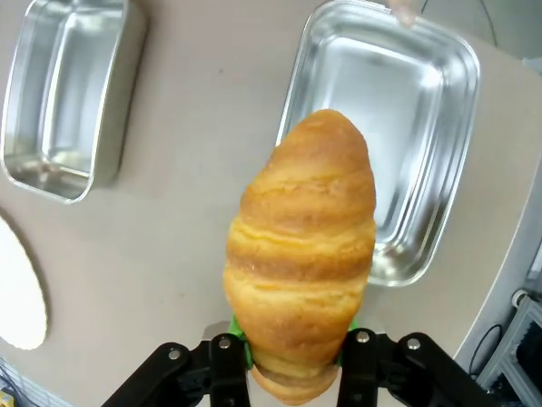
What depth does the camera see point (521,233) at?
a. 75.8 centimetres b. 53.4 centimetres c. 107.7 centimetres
c. 107.7 centimetres
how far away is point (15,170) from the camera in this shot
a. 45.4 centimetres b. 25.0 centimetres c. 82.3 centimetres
b. 25.0 centimetres
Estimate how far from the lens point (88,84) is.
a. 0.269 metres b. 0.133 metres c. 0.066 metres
a. 0.269 metres
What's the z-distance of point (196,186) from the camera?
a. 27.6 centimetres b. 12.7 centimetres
a. 27.6 centimetres
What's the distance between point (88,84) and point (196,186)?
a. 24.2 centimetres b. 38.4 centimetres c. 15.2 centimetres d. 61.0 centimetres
c. 15.2 centimetres
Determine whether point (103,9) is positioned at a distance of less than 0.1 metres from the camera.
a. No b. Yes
a. No
